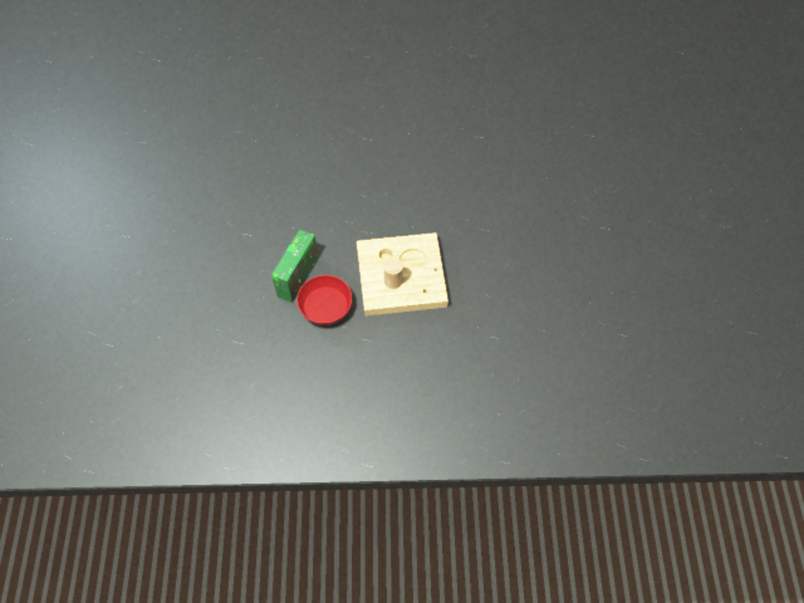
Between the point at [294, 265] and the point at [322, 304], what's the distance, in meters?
0.067 meters.
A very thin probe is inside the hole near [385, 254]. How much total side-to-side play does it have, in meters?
0.019 meters.
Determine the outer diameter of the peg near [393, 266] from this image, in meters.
0.024 meters.
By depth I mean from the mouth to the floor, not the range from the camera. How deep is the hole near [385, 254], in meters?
0.015 meters.
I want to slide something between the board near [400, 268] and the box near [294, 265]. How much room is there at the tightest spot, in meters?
0.053 meters.
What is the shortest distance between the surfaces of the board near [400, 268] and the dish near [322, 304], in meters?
0.015 meters.
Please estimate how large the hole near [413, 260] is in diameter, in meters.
0.038 meters.
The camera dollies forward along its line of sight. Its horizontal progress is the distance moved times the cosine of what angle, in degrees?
61 deg.
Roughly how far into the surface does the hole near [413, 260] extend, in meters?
0.005 meters.
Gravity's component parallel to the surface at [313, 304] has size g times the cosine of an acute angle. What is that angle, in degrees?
90 deg.
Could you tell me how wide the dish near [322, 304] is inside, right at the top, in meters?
0.068 meters.
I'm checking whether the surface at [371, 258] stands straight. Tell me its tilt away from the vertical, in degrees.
90 deg.
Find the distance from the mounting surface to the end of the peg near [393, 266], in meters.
0.038 meters.
